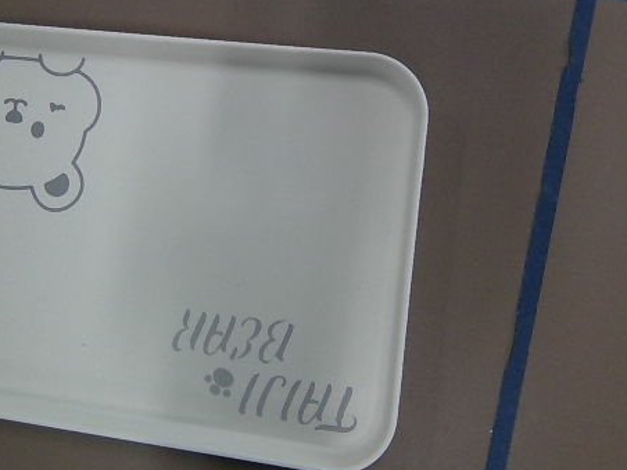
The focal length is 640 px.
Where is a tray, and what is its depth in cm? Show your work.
Position in the image: (143, 237)
Edge pixels: (120, 437), (165, 38)
Span in the image = √((165 − 120)² + (437 − 38)²) = 402 px
Physical span ≈ 22.5 cm
Distance = focal length × physical span ÷ span in the image = 640 × 22.5 ÷ 402 = 35.8 cm
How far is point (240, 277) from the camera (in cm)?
35.6
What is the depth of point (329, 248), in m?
0.351
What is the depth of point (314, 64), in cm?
35.4
